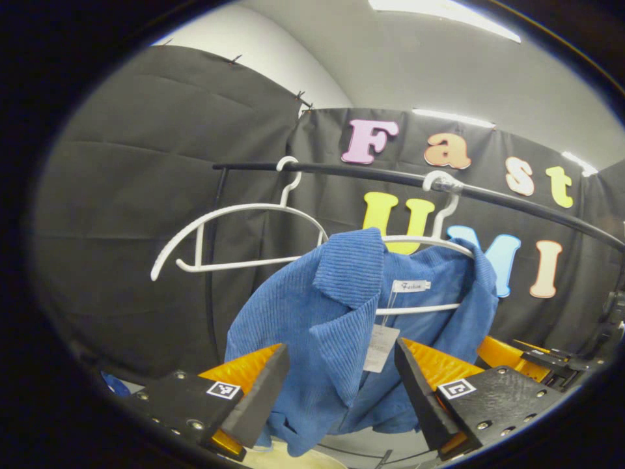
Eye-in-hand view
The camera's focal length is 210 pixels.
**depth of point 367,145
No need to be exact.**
The camera is 101 cm from point 367,145.

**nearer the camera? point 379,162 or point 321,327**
Going with point 321,327.

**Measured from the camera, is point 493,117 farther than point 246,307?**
yes

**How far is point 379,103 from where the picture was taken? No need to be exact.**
Point 379,103 sits about 243 cm away.

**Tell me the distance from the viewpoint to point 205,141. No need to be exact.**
Roughly 79 cm from the viewpoint.

